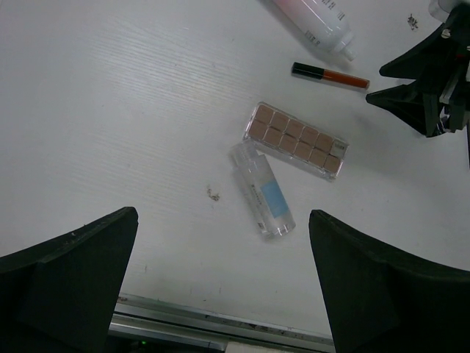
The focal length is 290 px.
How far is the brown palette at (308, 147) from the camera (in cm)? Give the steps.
Actual span ≈ 12.8 cm
Edges: (250, 120), (341, 163)
Span in the image = √((341 - 250)² + (163 - 120)²) = 101 px
Depth = focal length × actual span / span in the image = 290 × 12.8 / 101 = 36.8 cm
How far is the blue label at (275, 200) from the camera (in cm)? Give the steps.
Actual span ≈ 3.9 cm
Edges: (268, 183), (282, 215)
Span in the image = √((282 - 268)² + (215 - 183)²) = 35 px
Depth = focal length × actual span / span in the image = 290 × 3.9 / 35 = 32.3 cm
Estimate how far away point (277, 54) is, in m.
0.358
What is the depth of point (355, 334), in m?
0.092
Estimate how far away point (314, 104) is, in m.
0.366
